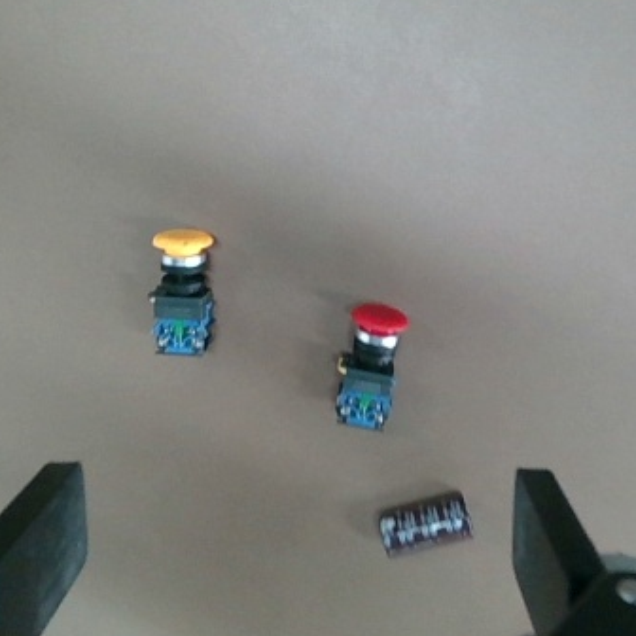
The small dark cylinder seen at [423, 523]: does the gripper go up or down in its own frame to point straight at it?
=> down
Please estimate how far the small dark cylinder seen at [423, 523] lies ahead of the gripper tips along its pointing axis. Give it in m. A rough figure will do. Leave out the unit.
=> 0.32
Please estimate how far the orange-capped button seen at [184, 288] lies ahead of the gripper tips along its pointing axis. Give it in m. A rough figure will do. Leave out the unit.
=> 0.31
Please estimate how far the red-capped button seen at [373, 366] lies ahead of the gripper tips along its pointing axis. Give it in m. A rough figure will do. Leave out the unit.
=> 0.31
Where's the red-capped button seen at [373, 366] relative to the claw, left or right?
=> right
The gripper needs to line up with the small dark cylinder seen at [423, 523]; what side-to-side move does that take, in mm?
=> right by 61
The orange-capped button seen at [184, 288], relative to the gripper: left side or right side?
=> left
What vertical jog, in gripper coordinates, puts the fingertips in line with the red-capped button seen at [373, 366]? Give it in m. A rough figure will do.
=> down by 0.07
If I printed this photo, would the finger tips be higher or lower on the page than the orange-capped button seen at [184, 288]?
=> lower
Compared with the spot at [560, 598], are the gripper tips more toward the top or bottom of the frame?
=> top
